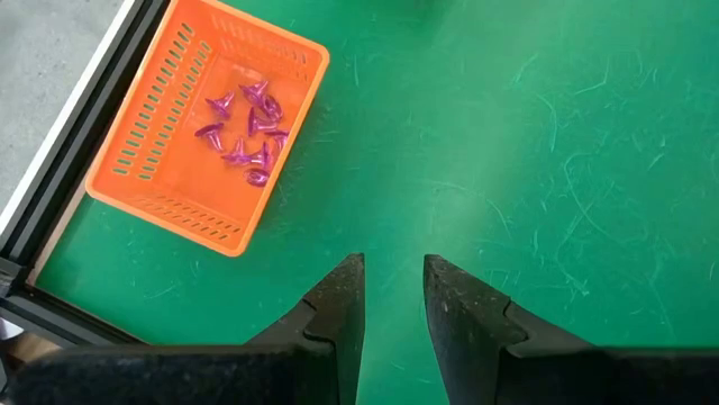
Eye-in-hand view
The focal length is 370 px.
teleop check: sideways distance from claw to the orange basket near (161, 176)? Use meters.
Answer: Just about 0.171 meters left.
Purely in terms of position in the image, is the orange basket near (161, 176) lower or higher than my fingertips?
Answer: The orange basket near (161, 176) is higher in the image.
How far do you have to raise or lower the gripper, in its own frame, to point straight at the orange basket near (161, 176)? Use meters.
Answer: Move 0.020 meters down.
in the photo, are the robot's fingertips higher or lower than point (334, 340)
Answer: In the photo, the robot's fingertips appear higher than point (334, 340).
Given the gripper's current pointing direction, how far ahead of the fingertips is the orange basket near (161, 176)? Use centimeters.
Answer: Roughly 18.2 centimeters.
